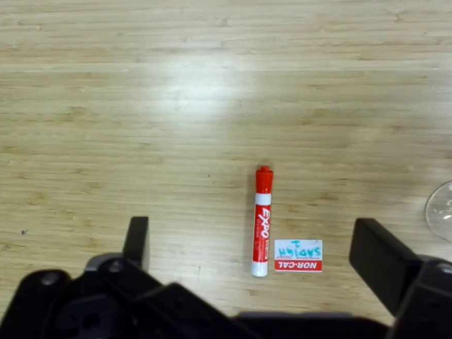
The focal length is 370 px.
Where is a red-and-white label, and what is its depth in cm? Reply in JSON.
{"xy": [262, 209], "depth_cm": 39.2}
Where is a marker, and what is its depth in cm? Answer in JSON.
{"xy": [262, 174], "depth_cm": 38.7}
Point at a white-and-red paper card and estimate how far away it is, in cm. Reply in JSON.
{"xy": [299, 253], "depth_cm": 41.6}
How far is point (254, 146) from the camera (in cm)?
39.8
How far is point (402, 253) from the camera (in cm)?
12.7
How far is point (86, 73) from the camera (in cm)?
41.3
